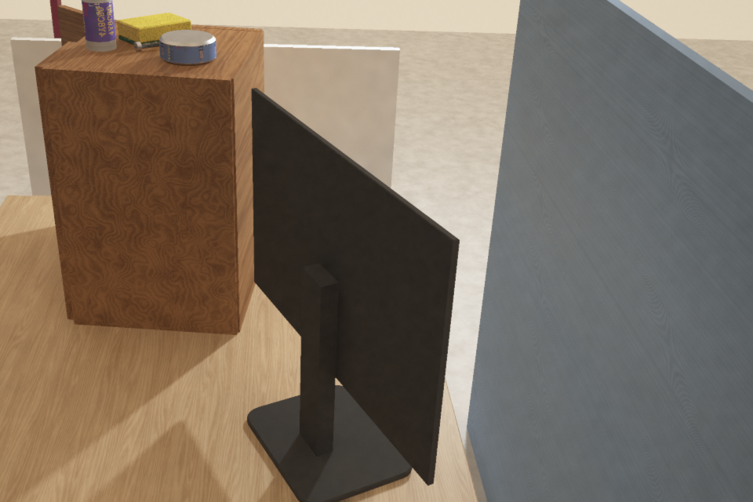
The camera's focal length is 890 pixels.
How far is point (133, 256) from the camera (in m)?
1.433
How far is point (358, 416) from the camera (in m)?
1.305
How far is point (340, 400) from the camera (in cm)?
133.7
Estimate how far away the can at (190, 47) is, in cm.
129.6
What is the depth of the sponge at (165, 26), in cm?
139.5
